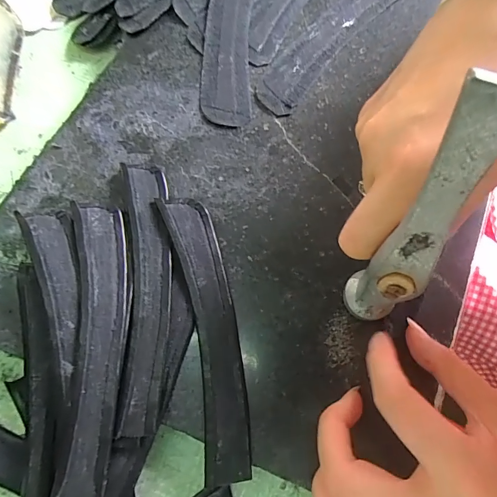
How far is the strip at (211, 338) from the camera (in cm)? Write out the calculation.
Opposite edges: (185, 202), (235, 482)
Real size: about 16.8 cm
Size in the image = sqrt((235 - 185)^2 + (482 - 202)^2) = 284 px
Focal length: about 370 px
Depth = focal length * real size / size in the image = 370 * 16.8 / 284 = 21.9 cm
